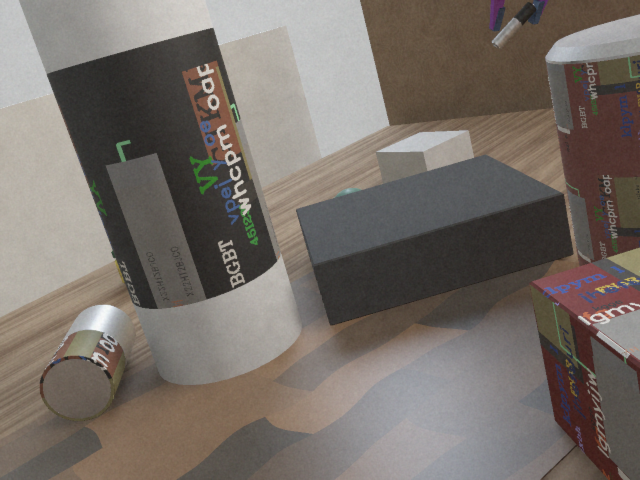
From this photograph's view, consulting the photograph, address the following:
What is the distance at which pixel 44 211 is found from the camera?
672 mm

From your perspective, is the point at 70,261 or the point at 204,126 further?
the point at 70,261

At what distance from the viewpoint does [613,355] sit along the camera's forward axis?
0.175m

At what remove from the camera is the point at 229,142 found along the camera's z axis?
31.4 centimetres

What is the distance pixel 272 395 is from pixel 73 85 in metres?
0.153

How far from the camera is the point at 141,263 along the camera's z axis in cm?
31.5

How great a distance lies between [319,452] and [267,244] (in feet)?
0.362

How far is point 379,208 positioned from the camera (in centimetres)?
40.1

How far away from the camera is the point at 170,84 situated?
292mm

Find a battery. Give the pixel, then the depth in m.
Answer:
[88,364], 0.318 m

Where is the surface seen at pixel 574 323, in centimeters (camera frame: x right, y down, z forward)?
(6.9, 2.3, 19.4)

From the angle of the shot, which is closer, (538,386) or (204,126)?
(538,386)

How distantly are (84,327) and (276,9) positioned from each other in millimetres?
3000

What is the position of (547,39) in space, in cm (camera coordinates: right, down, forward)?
(21.8, -19.3, 68.5)

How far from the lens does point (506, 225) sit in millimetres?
347

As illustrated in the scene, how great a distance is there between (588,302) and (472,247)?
151 mm

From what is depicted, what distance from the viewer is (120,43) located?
28.2 cm

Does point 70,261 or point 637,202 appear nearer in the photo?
point 637,202
